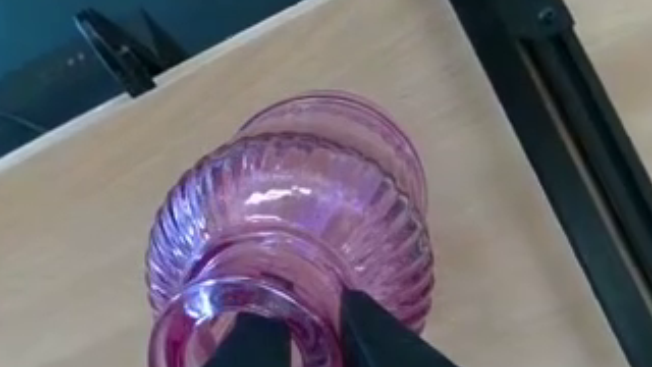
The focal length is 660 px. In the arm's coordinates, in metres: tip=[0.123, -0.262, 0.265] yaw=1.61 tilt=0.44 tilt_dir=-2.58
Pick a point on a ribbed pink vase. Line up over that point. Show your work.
Ribbed pink vase: at (288, 227)
Where the gripper would land: (361, 269)
Offset right in the image ~ -0.005 m
Offset up in the image ~ 0.016 m
Image right, in the arm's axes = (cos(yaw), sin(yaw)) = (cos(1.61), sin(1.61)) = (-0.039, 0.999)
Image up, in the arm's axes = (-sin(yaw), cos(yaw)) = (-0.999, -0.039)
Move = offset right * image right + offset up * image up = -0.005 * (-0.039, 0.999) + 0.016 * (-0.999, -0.039) = (-0.016, -0.006) m
New position = tip + move = (0.123, -0.262) + (-0.016, -0.006) = (0.107, -0.268) m
Length of the move = sqrt((-0.016)**2 + (-0.006)**2) = 0.017 m
Lined up already (within 0.02 m)? 0.017 < 0.02, so yes
